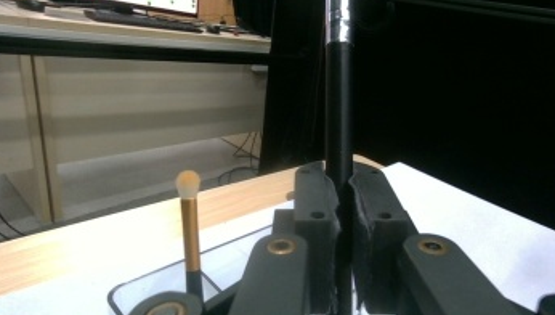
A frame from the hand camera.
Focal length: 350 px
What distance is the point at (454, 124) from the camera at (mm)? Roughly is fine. about 1186 mm
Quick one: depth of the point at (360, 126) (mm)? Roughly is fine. about 1516 mm
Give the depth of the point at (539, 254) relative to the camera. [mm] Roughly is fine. about 421 mm
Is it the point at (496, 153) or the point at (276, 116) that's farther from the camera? the point at (276, 116)
